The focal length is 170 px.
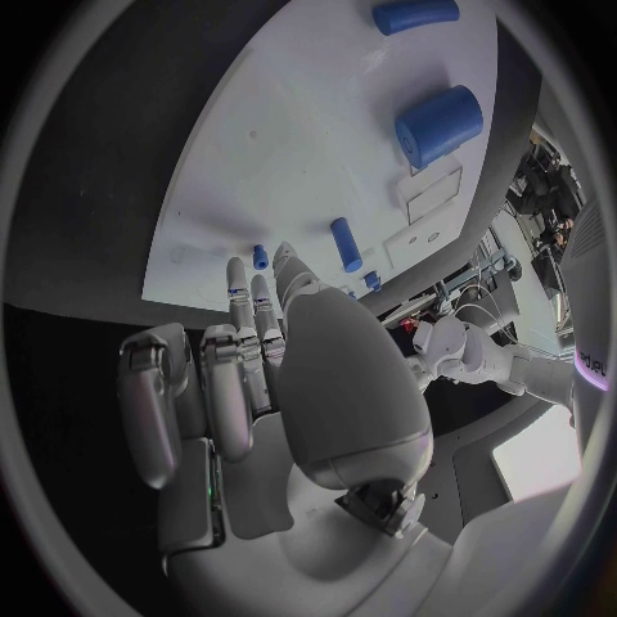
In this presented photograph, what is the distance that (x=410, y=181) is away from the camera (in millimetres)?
123

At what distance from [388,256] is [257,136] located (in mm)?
247

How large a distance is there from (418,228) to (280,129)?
21.2 centimetres

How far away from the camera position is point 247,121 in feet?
0.210

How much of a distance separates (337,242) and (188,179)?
0.118 m

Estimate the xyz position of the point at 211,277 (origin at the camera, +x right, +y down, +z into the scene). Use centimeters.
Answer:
(-9.8, -2.7, 17.1)

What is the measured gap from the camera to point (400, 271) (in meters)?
0.335

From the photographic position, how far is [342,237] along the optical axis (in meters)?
0.141

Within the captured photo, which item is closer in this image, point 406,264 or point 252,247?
point 252,247

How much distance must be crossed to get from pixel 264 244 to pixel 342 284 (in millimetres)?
181

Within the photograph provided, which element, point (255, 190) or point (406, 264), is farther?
point (406, 264)

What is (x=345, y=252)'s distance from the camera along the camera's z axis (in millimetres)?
138

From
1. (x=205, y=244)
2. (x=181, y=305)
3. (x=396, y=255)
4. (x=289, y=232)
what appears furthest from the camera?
(x=396, y=255)

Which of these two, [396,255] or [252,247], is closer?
[252,247]

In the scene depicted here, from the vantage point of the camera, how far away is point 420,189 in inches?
4.86

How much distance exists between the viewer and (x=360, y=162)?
0.108 m

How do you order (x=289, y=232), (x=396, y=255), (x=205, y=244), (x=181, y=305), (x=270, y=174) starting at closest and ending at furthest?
(x=270, y=174) → (x=205, y=244) → (x=289, y=232) → (x=181, y=305) → (x=396, y=255)

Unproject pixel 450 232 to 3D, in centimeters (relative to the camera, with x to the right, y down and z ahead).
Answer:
(26.6, -11.1, 23.7)

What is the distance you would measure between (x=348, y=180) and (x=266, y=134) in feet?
0.226

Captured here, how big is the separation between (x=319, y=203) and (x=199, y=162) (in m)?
0.086

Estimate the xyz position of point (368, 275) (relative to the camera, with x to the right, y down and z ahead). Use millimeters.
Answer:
(107, -43, 274)

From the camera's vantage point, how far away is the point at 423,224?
192 millimetres

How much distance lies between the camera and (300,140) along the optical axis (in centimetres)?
8.1
